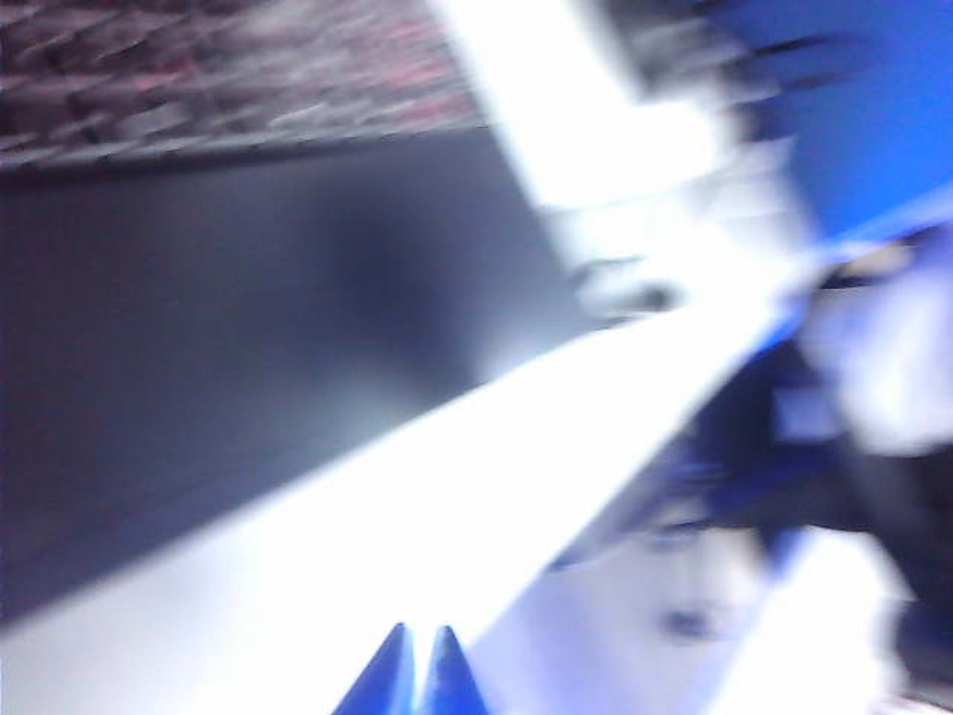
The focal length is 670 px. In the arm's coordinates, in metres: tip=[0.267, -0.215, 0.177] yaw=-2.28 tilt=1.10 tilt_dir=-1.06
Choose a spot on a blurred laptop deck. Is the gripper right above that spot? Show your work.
Blurred laptop deck: pixel (225, 328)
Spot straight below the gripper: (234, 662)
Offset right in the image ≈ -0.023 m
Offset up in the image ≈ 0.073 m
Image right, in the arm's axes = (cos(yaw), sin(yaw)) = (cos(-2.28), sin(-2.28)) = (-0.651, -0.759)
Image up, in the arm's axes = (-sin(yaw), cos(yaw)) = (0.759, -0.651)
Move = offset right * image right + offset up * image up = -0.023 * (-0.651, -0.759) + 0.073 * (0.759, -0.651) = (0.070, -0.030) m
Target = tip + move = (0.267, -0.215) + (0.070, -0.030) = (0.337, -0.245) m
Length of the move = sqrt(0.070^2 + (-0.030)^2) = 0.076 m
Lined up (within 0.02 m)? 0.076 >= 0.02, so no
